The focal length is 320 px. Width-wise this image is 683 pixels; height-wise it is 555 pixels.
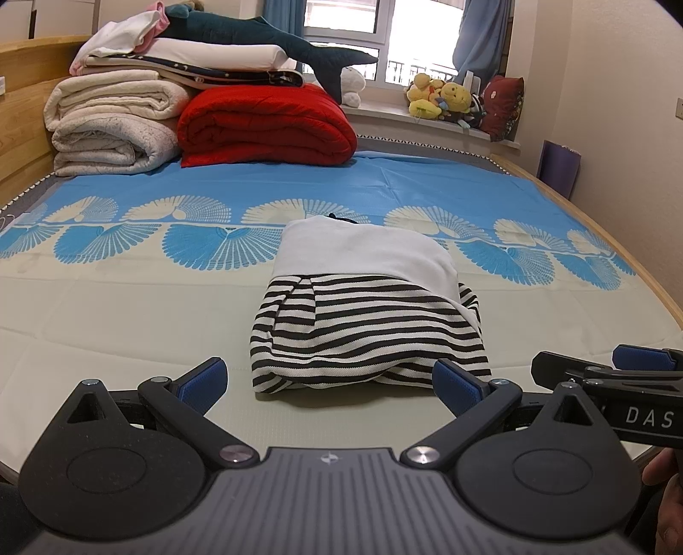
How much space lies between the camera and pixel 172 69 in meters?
0.755

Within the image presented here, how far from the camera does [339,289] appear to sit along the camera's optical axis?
1.156 feet

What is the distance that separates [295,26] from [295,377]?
205.9 cm

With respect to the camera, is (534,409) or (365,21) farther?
(365,21)

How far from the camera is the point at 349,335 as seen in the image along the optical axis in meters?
0.315

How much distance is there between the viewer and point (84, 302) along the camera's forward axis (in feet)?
1.248

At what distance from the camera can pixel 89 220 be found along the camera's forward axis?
1.886 ft

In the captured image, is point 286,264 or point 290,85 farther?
point 290,85

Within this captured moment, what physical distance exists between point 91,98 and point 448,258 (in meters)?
1.204

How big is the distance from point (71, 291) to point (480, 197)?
1.065m

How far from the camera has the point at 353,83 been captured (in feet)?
4.199

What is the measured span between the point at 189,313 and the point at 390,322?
0.265 meters

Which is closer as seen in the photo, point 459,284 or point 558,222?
point 459,284

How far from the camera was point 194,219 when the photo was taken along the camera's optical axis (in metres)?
0.608

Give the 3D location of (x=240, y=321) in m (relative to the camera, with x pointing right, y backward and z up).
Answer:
(-0.120, -0.397, -0.047)

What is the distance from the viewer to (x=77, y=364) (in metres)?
0.294

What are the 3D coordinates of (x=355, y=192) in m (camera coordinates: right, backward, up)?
(0.059, -0.806, 0.244)

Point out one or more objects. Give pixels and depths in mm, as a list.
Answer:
- red quilt [265, 124]: 843 mm
- bed sheet [127, 308]: 389 mm
- red cushion [504, 106]: 1237 mm
- folded garment [366, 308]: 339 mm
- windowsill [384, 113]: 1293 mm
- dark plush shark [265, 41]: 846 mm
